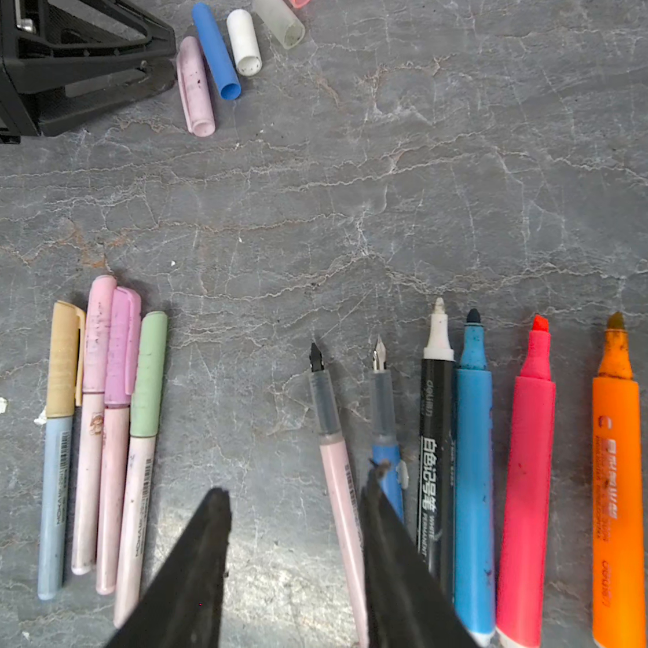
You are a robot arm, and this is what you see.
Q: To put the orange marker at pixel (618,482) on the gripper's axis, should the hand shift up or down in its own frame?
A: down
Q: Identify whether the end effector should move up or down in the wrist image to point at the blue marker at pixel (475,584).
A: down
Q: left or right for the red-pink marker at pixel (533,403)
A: right
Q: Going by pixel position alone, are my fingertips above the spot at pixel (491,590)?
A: yes
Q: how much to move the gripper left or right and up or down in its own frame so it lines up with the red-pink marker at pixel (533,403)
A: right 10.1 centimetres, down 2.3 centimetres
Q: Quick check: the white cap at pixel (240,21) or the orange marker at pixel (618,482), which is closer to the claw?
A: the orange marker
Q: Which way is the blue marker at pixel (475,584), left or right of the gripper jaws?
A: right
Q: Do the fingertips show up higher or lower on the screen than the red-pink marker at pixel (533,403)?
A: lower
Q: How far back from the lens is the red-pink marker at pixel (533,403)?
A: 16.1 centimetres
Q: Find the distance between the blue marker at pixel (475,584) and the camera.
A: 15.1 centimetres
